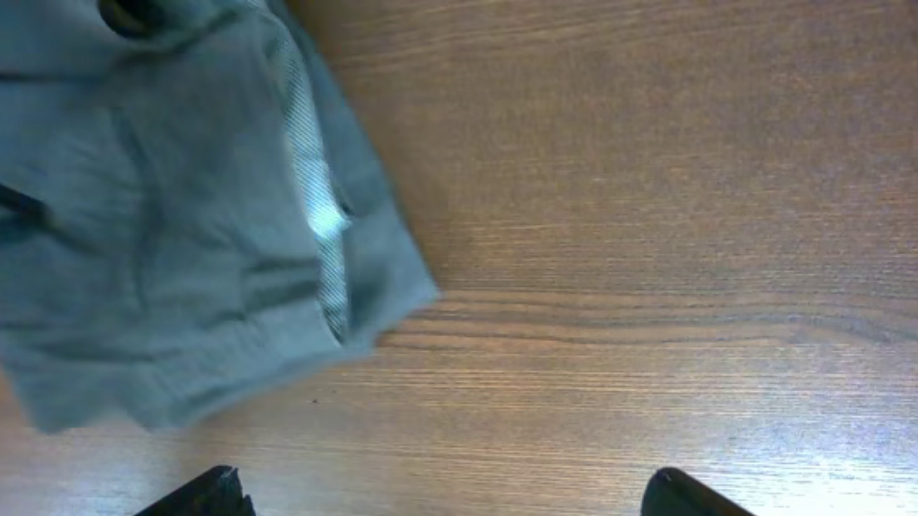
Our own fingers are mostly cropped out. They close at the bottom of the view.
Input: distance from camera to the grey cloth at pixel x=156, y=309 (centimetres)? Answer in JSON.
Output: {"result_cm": 36.6}
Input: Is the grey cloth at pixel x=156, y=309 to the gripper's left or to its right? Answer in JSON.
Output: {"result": "left"}
